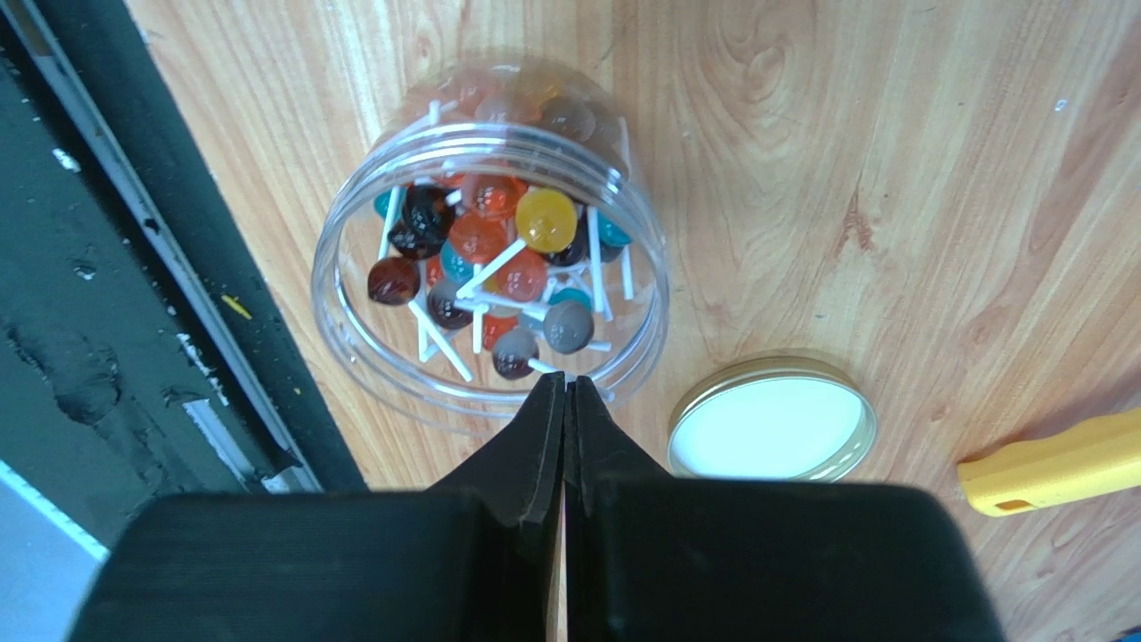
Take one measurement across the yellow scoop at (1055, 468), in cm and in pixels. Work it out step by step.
True size ~ 2.6 cm
Opposite edges: (1048, 437), (1063, 502)
Apparent size = sqrt((1063 - 1048)**2 + (502 - 437)**2) = 67 px
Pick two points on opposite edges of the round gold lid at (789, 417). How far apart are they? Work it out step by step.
True size ~ 9.0 cm
Opposite edges: (672, 415), (876, 420)
Apparent size = sqrt((876 - 672)**2 + (420 - 415)**2) = 204 px
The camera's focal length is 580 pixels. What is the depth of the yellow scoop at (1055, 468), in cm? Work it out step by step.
Distance = focal length * true size / apparent size = 580 * 2.6 / 67 = 22.5 cm
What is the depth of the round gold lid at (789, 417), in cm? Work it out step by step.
Distance = focal length * true size / apparent size = 580 * 9.0 / 204 = 25.6 cm
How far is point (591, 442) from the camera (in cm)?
9.5
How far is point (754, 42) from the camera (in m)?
0.152
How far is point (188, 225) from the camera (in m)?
0.208
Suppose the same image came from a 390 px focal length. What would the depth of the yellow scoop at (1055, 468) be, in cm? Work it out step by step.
Distance = focal length * true size / apparent size = 390 * 2.6 / 67 = 15.1 cm
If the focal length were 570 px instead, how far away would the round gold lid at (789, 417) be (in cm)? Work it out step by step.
Distance = focal length * true size / apparent size = 570 * 9.0 / 204 = 25.1 cm
